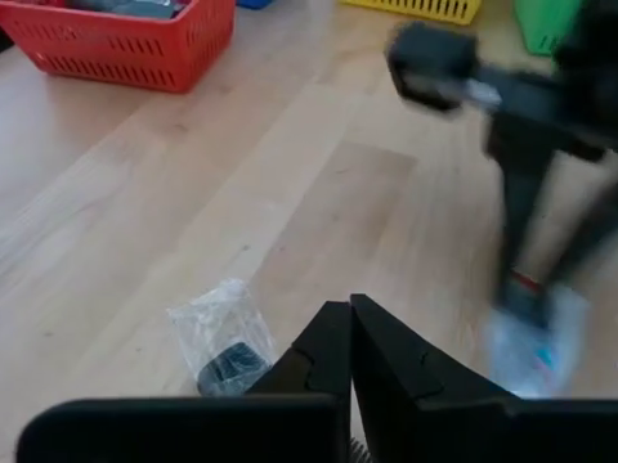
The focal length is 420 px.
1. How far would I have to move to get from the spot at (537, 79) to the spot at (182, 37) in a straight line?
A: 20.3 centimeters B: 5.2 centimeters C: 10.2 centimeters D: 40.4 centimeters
A
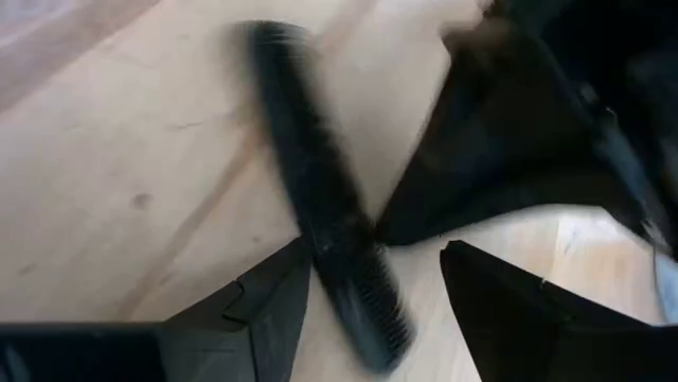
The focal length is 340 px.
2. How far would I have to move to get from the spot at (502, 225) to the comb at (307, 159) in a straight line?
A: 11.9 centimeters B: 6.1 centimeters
A
